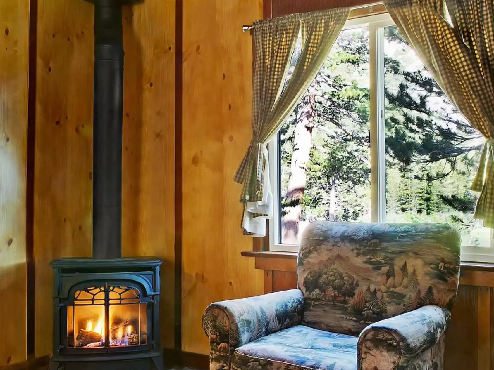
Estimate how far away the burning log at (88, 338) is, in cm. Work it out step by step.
Edge pixels: (75, 339), (103, 339)
Physical size ≈ 16.3 cm
Size in pixels = 103 - 75 = 28 px
Focal length ≈ 590 px
Distance = focal length × physical size / size in pixels = 590 × 16.3 / 28 = 343.5 cm
